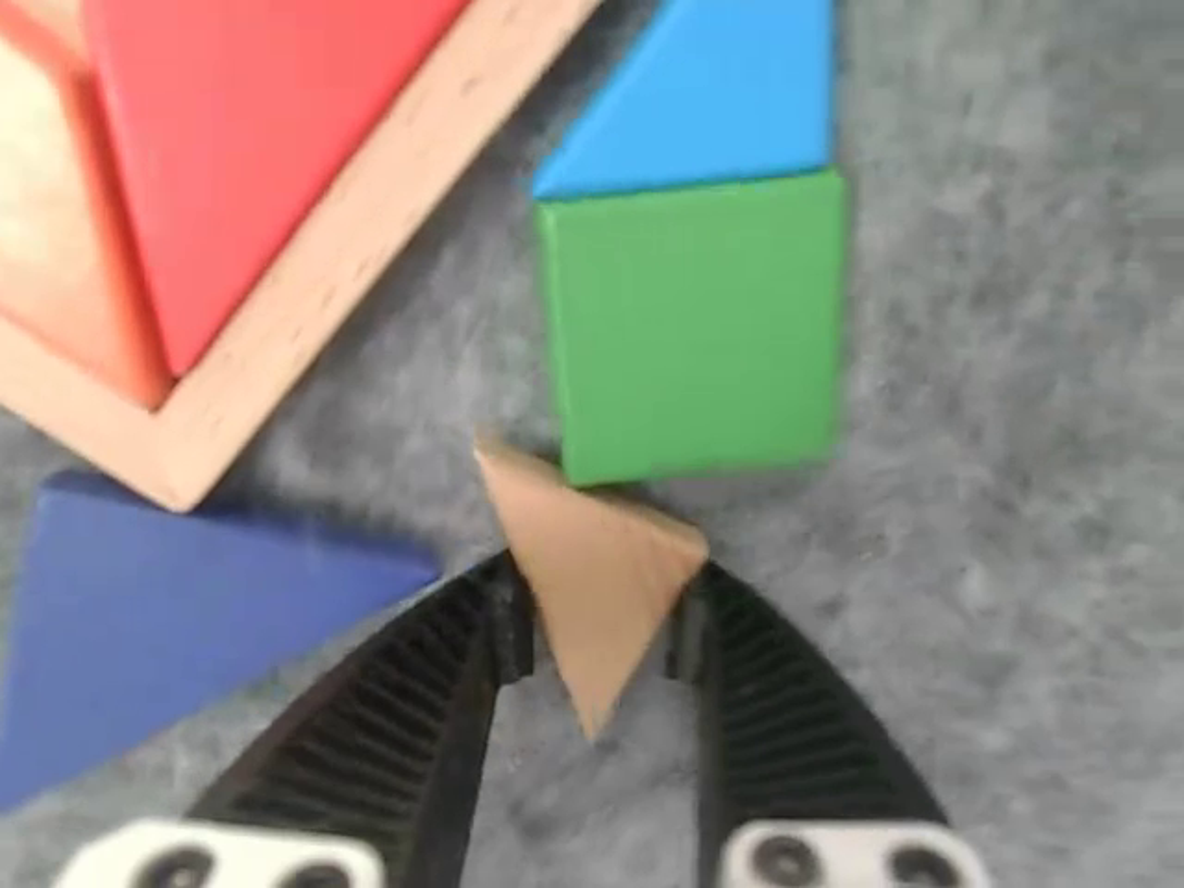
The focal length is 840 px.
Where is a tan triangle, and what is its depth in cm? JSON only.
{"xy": [592, 557], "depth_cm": 11.8}
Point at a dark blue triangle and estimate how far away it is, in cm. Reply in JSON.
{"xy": [167, 592], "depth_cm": 11.5}
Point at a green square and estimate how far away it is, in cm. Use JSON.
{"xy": [694, 324], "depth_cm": 11.1}
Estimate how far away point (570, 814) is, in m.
0.144
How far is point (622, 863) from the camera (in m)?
0.148
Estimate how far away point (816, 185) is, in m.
0.106
